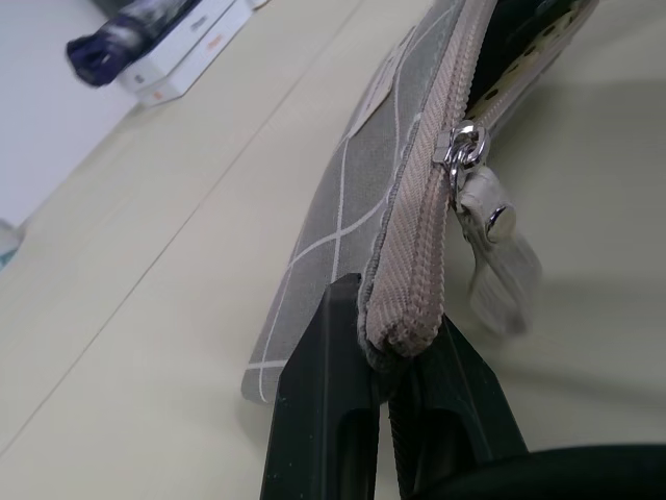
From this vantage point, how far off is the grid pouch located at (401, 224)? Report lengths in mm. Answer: About 72 millimeters
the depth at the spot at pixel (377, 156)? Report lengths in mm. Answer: About 119 millimeters
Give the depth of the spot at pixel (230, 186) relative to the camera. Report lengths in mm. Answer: About 267 millimeters
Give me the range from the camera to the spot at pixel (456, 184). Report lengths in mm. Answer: About 75 millimeters
